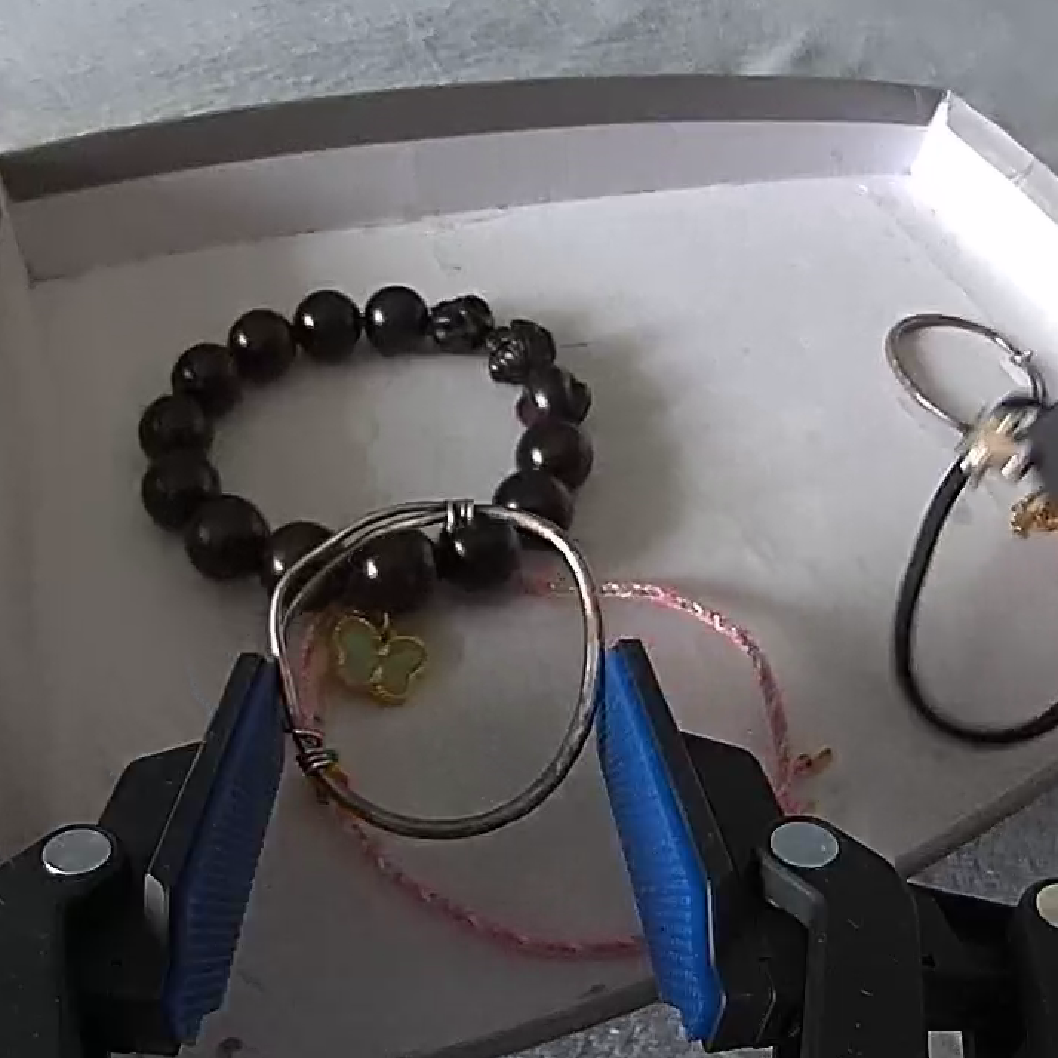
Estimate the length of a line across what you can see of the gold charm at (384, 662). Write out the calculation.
Actual size: about 1.6 cm
Opposite edges: (329, 637), (418, 677)
Size in the image = sqrt((418 - 329)^2 + (677 - 637)^2) = 98 px
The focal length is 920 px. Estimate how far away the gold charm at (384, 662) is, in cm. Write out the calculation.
Depth = focal length * actual size / size in the image = 920 * 1.6 / 98 = 15.0 cm
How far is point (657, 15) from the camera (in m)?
0.36
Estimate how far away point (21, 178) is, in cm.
18.5
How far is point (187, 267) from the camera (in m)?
0.21
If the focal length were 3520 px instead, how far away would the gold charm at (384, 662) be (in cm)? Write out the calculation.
Depth = focal length * actual size / size in the image = 3520 * 1.6 / 98 = 57.5 cm
